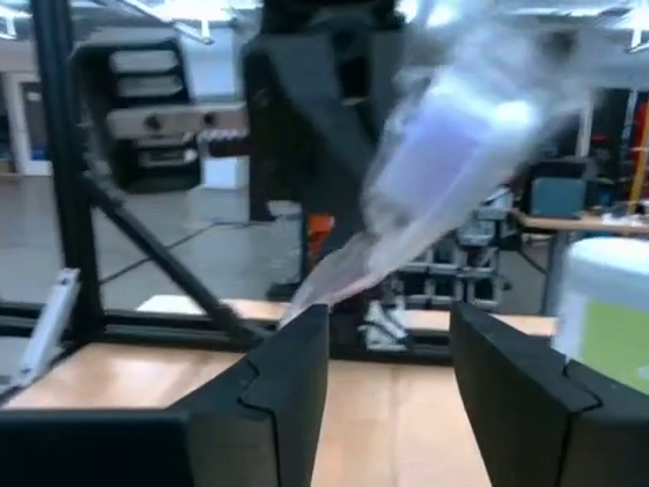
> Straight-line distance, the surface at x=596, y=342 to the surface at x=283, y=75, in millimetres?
It's about 300 millimetres.
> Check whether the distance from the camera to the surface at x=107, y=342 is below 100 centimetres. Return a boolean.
True
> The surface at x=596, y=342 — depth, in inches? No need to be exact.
It's 12 inches away.
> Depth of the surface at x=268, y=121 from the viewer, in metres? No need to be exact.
0.15 metres or so.
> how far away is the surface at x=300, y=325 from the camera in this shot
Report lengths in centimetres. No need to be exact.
Maybe 9 centimetres.
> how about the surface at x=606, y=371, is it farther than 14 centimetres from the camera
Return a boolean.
True
